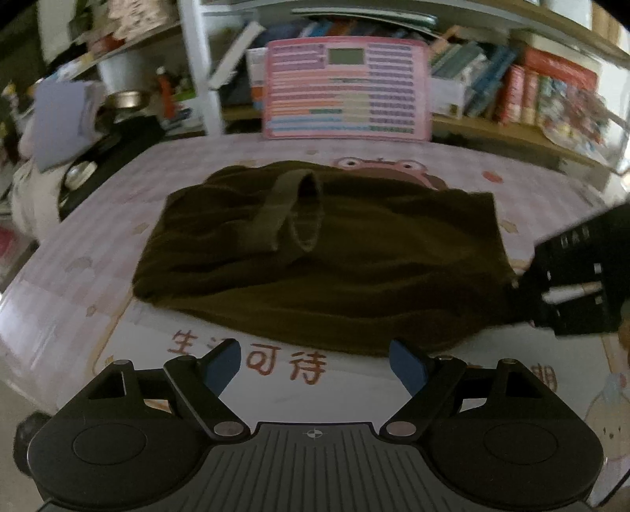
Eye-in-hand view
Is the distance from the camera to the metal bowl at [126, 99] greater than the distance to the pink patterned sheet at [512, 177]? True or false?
True

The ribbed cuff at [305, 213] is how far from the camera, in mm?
307

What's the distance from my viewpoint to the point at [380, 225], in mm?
293

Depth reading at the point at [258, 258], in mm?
246

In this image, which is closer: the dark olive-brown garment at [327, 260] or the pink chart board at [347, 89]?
dark olive-brown garment

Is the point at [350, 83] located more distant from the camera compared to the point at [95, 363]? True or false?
True

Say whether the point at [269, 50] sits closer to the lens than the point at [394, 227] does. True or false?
False

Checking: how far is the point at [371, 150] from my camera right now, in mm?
465

